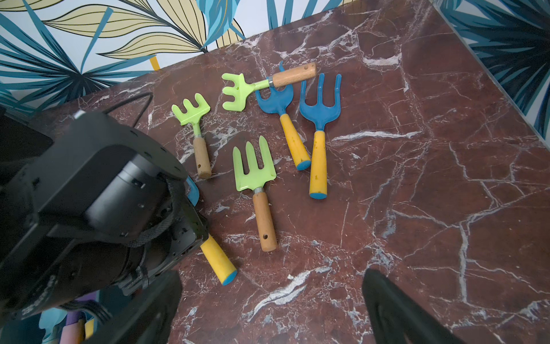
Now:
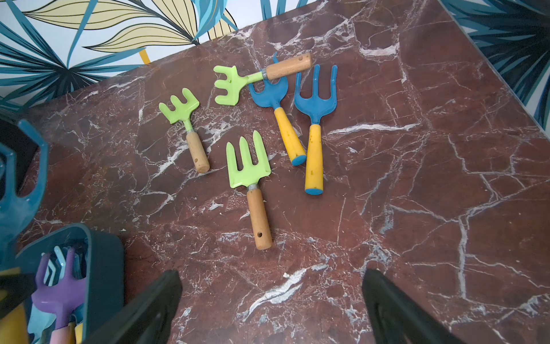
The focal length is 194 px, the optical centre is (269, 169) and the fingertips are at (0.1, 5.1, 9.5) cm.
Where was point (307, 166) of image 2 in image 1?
[311, 171]
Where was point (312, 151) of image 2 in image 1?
[316, 156]
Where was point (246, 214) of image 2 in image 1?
[252, 216]
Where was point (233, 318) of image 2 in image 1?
[238, 317]
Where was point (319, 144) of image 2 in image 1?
[323, 149]
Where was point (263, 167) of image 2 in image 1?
[268, 172]
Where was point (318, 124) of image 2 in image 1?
[322, 131]
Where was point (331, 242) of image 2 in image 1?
[335, 245]
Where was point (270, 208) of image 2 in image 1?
[275, 211]
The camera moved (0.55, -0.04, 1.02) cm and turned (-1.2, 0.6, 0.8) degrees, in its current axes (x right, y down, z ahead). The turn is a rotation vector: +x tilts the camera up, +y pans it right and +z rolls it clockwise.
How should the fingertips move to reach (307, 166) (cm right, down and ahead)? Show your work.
Same point in image 1: (311, 171)
Lens distortion: small
Without the rotation = (311, 171) rotated by (1.2, -0.6, -0.8) degrees = (309, 166)
Parallax in x = 309 - 307 = 2 px, too small to triangulate
Estimated depth ≈ 28.6 cm
Right of the camera = (x - centre x) × depth / focal length = (307 - 269) × 28.6 / 194 = 5.6 cm
Down from the camera = (y - centre y) × depth / focal length = (166 - 169) × 28.6 / 194 = -0.4 cm
Offset = (right, down, depth) - fingertips = (5.6, -0.4, 28.6) - (0.1, 5.1, 9.5) = (5.5, -5.5, 19.1) cm
Between the fingers? no
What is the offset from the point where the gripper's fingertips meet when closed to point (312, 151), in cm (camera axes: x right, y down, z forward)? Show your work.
Same point in image 1: (316, 156)
Lens distortion: small
Without the rotation = (316, 156) rotated by (1.2, -0.6, -0.8) degrees = (314, 151)
Parallax in x = 314 - 312 = 2 px, too small to triangulate
Estimated depth ≈ 29.0 cm
Right of the camera ≈ 6.3 cm
Down from the camera ≈ -2.5 cm
Offset = (right, down, depth) - fingertips = (6.3, -2.5, 29.0) - (0.1, 5.1, 9.5) = (6.2, -7.6, 19.5) cm
Between the fingers? no
